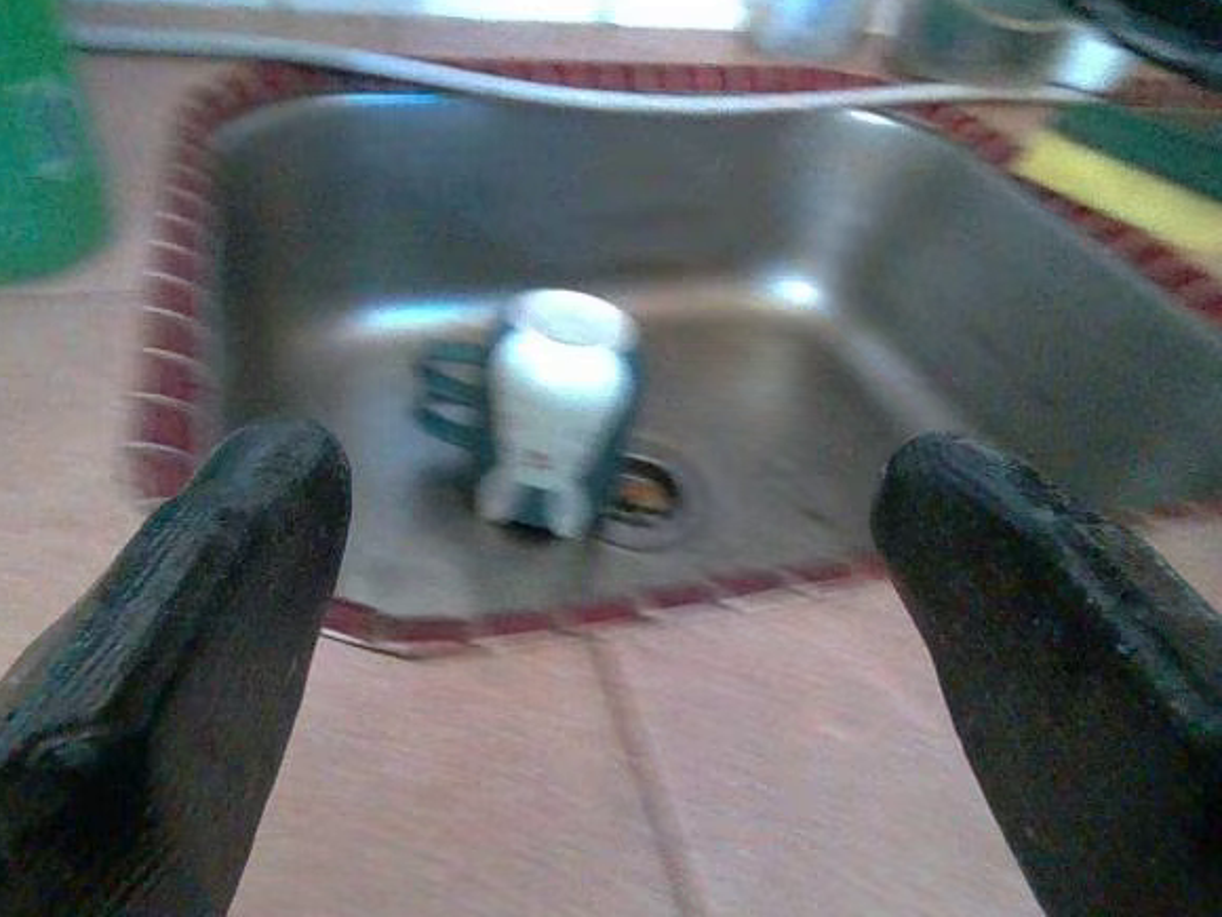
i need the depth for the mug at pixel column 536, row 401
37.4 centimetres or so.
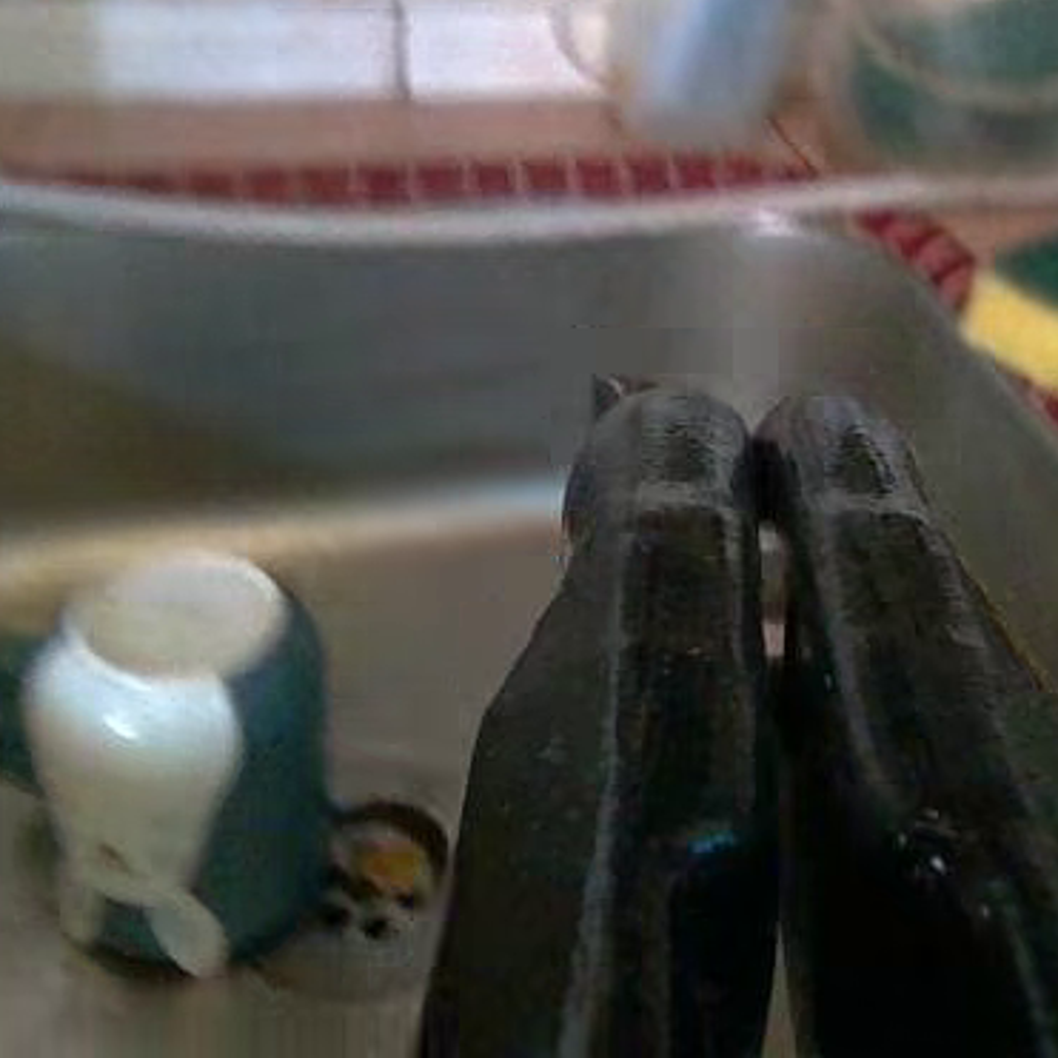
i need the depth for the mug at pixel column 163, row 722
29.3 centimetres or so.
